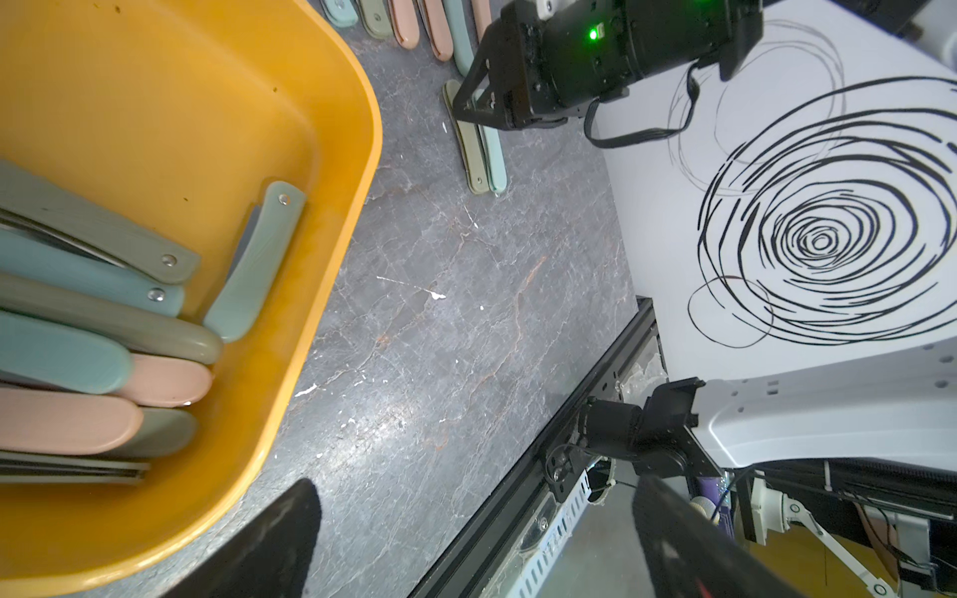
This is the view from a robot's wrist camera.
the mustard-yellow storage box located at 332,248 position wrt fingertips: 72 millimeters left / 35 millimeters up / 101 millimeters forward
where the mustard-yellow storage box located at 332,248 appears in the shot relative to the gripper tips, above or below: above
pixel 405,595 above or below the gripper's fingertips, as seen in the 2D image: below
